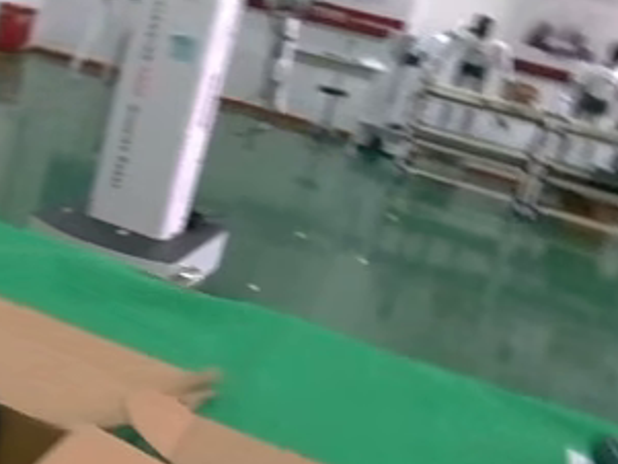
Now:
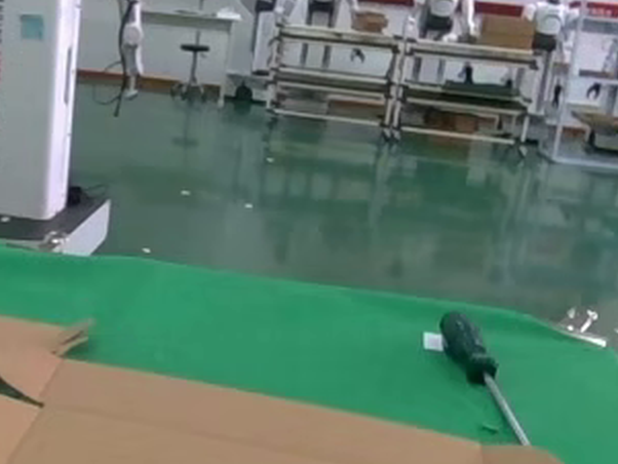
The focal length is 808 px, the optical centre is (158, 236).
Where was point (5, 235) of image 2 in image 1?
[121, 249]
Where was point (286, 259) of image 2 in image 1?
[394, 323]
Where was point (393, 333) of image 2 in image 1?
[536, 447]
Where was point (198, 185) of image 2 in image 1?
[314, 230]
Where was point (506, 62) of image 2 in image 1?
out of view
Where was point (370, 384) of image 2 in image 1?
out of view
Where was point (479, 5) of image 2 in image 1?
out of view
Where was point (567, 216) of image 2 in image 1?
out of view
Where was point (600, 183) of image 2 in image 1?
out of view
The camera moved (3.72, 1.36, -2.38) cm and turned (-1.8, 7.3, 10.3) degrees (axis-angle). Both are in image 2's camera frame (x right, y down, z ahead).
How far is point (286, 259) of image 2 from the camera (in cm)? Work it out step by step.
In image 1: (394, 323)
Lens distortion: small
Corrected for the turn = (394, 323) rotated by (1.8, -7.3, -10.3) degrees = (295, 262)
Parallax in x = 295 - 286 = 9 px, too small to triangulate
Estimated depth ~ 345.6 cm
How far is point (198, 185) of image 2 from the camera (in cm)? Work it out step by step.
In image 1: (314, 230)
Lens distortion: small
Corrected for the turn = (314, 230) rotated by (1.8, -7.3, -10.3) degrees = (204, 187)
Parallax in x = 204 - 198 = 6 px, too small to triangulate
Estimated depth ~ 441.8 cm
